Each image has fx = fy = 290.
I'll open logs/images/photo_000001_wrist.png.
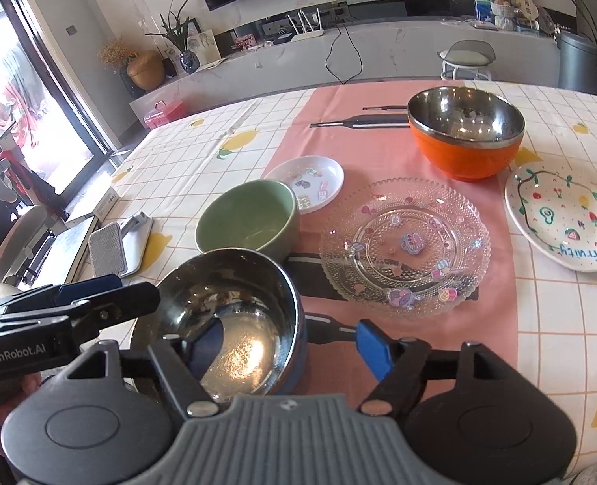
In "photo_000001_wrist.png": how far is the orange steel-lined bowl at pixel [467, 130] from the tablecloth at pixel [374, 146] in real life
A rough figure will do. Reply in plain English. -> Around 12cm, point to point.
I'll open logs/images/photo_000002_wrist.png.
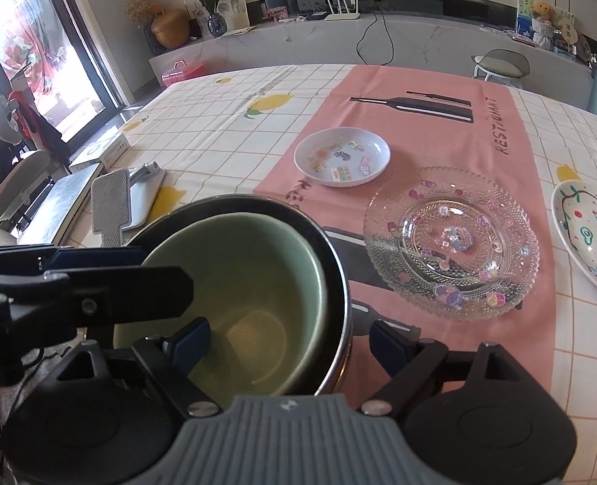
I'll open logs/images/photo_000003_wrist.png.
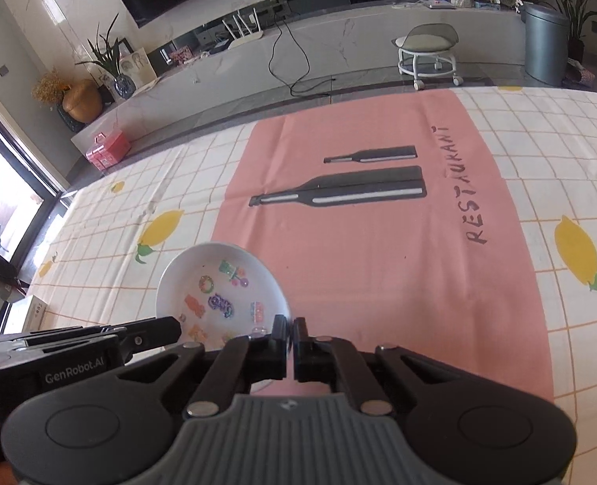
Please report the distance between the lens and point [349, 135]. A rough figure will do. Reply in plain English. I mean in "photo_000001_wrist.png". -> Estimated at 39cm.
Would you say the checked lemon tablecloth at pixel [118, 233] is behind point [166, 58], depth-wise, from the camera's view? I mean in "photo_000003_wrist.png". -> No
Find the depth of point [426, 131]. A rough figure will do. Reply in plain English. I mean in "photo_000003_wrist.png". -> Somewhere near 29cm.
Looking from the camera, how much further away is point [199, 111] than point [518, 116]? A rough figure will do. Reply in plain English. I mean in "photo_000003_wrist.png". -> I'd say 132cm.
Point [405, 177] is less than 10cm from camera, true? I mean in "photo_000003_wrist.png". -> No
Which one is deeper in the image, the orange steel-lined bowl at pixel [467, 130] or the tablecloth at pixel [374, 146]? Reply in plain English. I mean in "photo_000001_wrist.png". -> I'd go with the tablecloth.
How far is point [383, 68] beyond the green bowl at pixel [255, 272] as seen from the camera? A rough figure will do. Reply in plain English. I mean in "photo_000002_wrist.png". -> Around 34cm deeper.
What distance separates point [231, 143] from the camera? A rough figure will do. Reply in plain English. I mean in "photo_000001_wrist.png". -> Its depth is about 48cm.
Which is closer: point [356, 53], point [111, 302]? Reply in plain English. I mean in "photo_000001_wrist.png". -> Point [111, 302] is closer to the camera.
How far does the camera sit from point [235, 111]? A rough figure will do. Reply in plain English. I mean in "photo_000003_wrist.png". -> Close to 144cm.
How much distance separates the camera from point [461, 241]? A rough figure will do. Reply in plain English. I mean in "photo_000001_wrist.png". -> Around 23cm.
